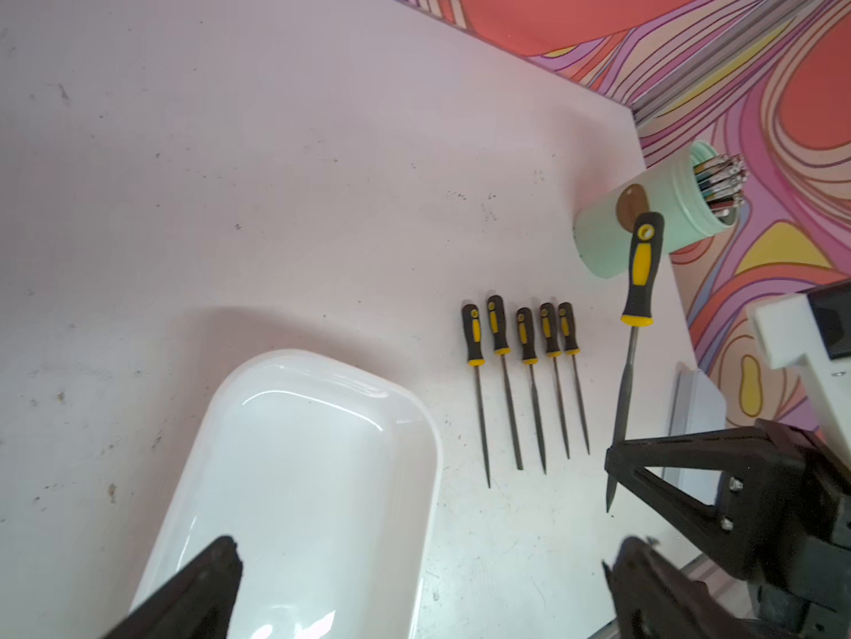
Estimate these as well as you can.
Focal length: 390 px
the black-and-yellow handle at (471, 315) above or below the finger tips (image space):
above
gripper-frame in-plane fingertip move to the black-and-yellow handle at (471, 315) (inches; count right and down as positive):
[+1.9, +2.9]
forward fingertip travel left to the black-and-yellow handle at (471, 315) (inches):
12.2
